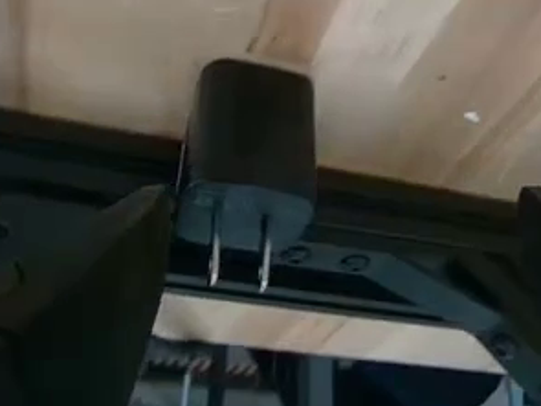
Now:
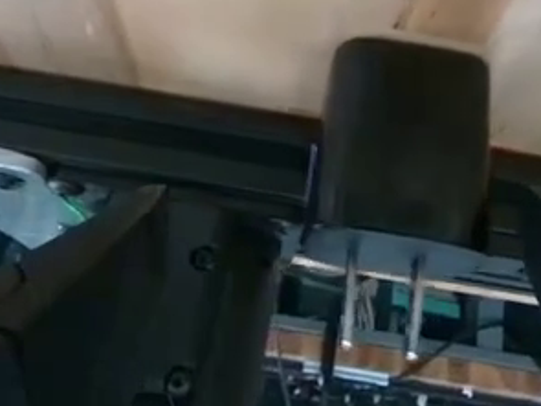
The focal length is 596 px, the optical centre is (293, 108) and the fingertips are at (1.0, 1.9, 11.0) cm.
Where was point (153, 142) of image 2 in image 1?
[33, 156]
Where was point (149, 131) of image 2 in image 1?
[31, 145]
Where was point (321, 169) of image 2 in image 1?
[191, 161]
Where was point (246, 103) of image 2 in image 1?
[118, 124]
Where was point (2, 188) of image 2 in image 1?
out of view
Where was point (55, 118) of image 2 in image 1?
out of view
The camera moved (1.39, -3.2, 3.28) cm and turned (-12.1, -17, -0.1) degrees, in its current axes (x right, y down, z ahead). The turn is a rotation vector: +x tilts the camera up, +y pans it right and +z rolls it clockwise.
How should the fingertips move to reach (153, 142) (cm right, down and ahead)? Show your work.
Match in image 1: (33, 156)
Lens distortion: small
Corrected for the turn = (33, 156) rotated by (12.1, 17, 0.1) degrees = (224, 30)
Shift in y = 30 − 142 = -112 px
Pixels from centre = 30 − 108 = -78 px
Depth = (focal length × move down − pixels from centre × move ahead) ÷ shift = (596 × (-3.2) − (-78) × 3.28) ÷ (-112) = (-1907.2 − (-255.84)) ÷ (-112) = -1651.36 ÷ (-112) = 14.7 cm
Right of the camera = (x − centre x) × depth ÷ focal length = (153 − 293) × 14.7 ÷ 596 = -3.5 cm
Down from the camera = (y − centre y) × depth ÷ focal length = (142 − 108) × 14.7 ÷ 596 = 0.8 cm
From the fingertips = (right, down, depth) − fingertips = (-3.5, 0.8, 14.7) − (1.0, 1.9, 11.0) = (-4.5, -1.1, 3.7) cm
Between the fingers? no
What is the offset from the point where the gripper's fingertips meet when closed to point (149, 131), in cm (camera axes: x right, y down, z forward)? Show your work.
Match in image 1: (31, 145)
Lens distortion: small
Corrected for the turn = (31, 145) rotated by (12.1, 17, 0.1) degrees = (222, 19)
Shift in y = 19 − 131 = -112 px
Pixels from centre = 19 − 108 = -89 px
Depth = (focal length × move down − pixels from centre × move ahead) ÷ shift = (596 × (-3.2) − (-89) × 3.28) ÷ (-112) = (-1907.2 − (-291.92)) ÷ (-112) = -1615.28 ÷ (-112) = 14.4 cm
Right of the camera = (x − centre x) × depth ÷ focal length = (149 − 293) × 14.4 ÷ 596 = -3.5 cm
Down from the camera = (y − centre y) × depth ÷ focal length = (131 − 108) × 14.4 ÷ 596 = 0.6 cm
From the fingertips = (right, down, depth) − fingertips = (-3.5, 0.6, 14.4) − (1.0, 1.9, 11.0) = (-4.5, -1.3, 3.4) cm
Between the fingers? no
